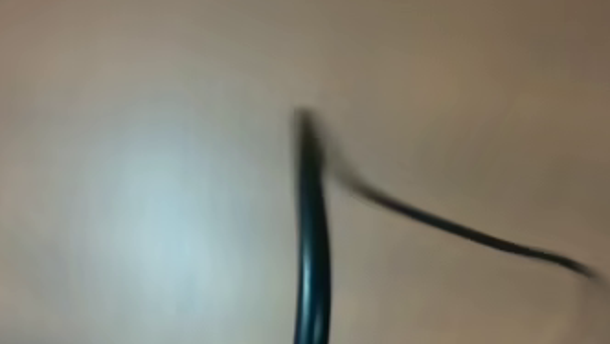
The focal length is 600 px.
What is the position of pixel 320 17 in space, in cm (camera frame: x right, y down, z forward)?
(1.2, -12.3, 47.5)

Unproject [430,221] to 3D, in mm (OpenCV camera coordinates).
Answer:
(80, 32, 382)

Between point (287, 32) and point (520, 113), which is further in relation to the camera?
point (287, 32)

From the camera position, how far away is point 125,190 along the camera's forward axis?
1.521ft

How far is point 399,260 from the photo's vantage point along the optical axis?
37.8 cm

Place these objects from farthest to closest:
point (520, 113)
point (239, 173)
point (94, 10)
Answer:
point (94, 10)
point (239, 173)
point (520, 113)

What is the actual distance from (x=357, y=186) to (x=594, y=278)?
0.15m

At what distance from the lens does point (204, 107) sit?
47.3 cm

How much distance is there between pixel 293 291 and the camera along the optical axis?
0.39 m

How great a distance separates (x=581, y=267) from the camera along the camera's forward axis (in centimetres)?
34.5

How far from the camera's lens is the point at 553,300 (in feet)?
1.12

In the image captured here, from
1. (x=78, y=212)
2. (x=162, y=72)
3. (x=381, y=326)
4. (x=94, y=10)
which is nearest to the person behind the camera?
(x=381, y=326)

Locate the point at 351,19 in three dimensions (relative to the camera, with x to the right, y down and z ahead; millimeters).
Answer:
(36, -119, 465)

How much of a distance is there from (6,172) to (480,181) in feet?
1.29

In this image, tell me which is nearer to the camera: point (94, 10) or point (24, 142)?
point (24, 142)

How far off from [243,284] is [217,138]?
11.8 centimetres

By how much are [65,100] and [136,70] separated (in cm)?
7.3

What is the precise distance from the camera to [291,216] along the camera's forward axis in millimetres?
413

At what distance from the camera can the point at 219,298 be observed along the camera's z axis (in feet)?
1.32

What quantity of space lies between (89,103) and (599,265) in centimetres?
41.0

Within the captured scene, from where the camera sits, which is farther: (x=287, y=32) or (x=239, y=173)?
(x=287, y=32)

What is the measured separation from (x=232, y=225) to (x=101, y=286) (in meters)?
0.11

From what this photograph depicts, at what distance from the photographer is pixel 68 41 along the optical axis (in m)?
0.55
